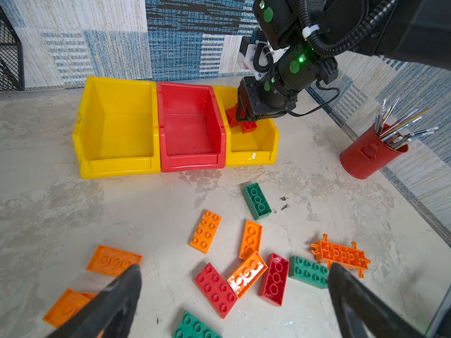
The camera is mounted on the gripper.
Keeping the green brick at column 307, row 271 where it is, which way must the green lego at column 191, row 323 be moved to reach it, right or left?
Right
The green brick at column 307, row 271 is the destination. Which way should the orange brick at column 209, row 222 be pushed: left or right?
Right
In screen terms, is the green lego at column 191, row 323 up or down from the green brick at column 307, row 271?
Down
If you start at the green lego at column 191, row 323 and move toward the orange brick at column 209, row 222 in the picture, do you go down or up?
Up
